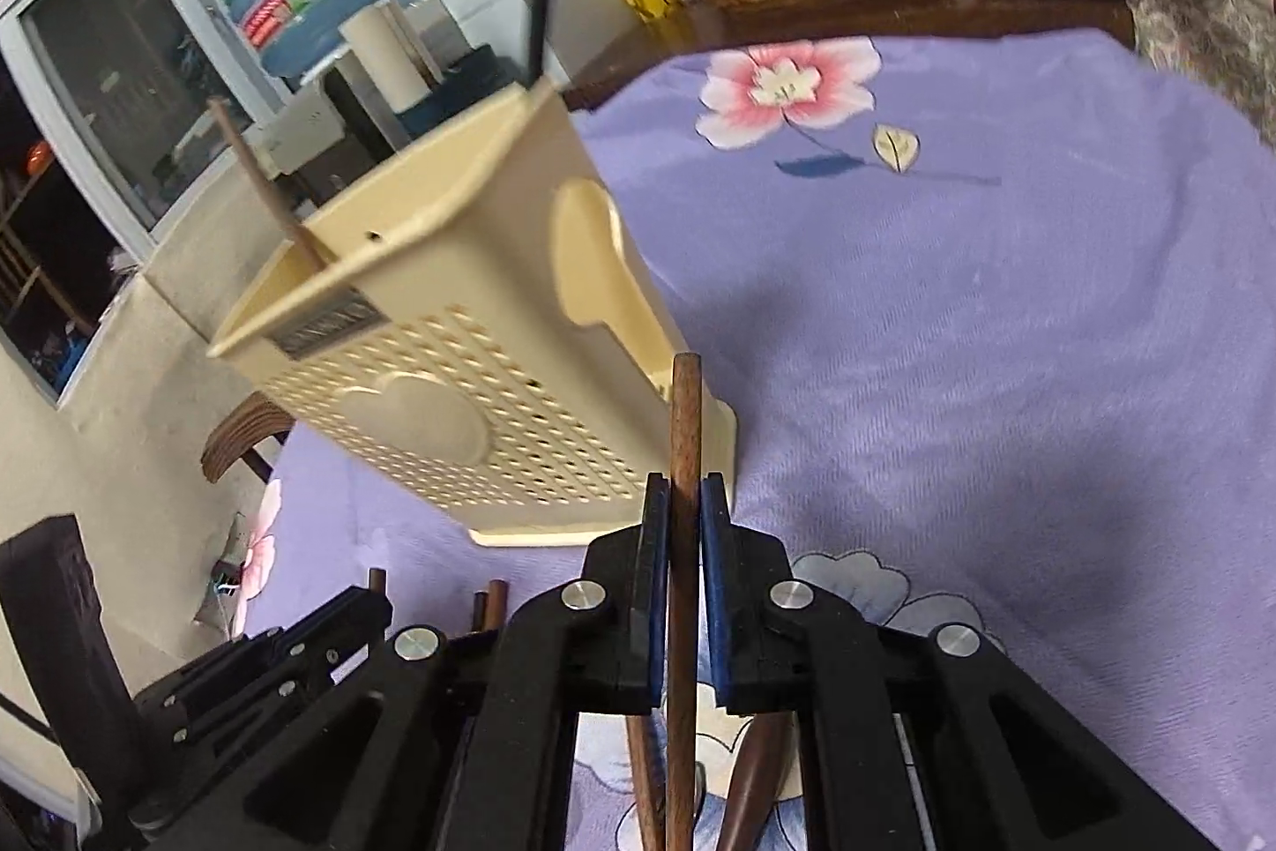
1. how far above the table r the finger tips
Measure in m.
0.071
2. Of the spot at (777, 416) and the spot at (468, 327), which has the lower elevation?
spot at (777, 416)
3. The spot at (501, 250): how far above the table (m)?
0.139
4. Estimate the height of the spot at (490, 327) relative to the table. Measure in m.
0.125
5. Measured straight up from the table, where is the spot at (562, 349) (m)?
0.109
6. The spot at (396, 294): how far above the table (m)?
0.143
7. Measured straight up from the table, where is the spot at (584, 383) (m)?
0.096
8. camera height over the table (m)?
0.179
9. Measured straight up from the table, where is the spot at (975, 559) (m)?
0.000
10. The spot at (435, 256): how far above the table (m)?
0.146
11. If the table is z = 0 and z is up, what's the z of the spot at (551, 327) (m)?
0.116
